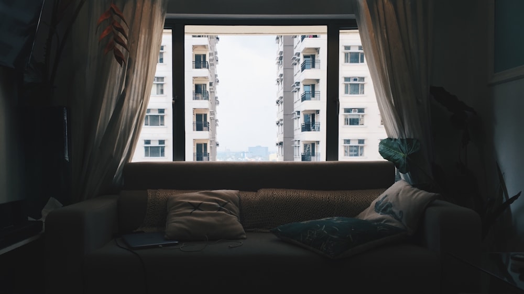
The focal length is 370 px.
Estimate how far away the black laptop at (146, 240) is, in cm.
207.2
